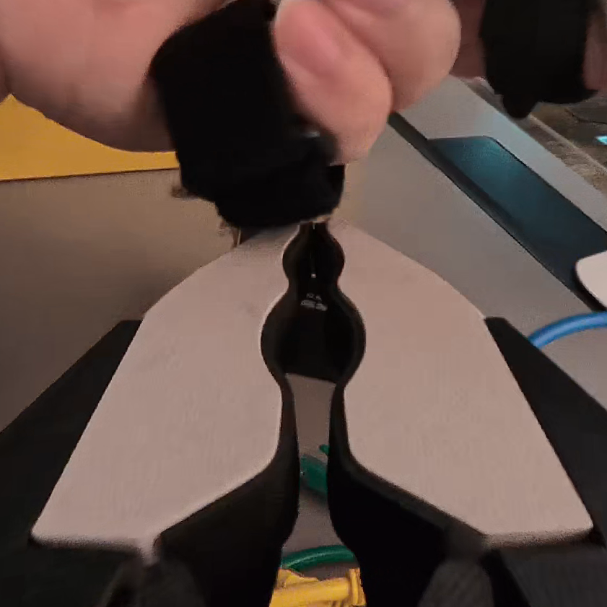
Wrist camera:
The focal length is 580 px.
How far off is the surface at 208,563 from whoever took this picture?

7.2 cm

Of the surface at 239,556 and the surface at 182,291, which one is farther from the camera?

the surface at 182,291

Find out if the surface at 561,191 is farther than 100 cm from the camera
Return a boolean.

false

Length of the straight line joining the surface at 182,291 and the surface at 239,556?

4.7 cm

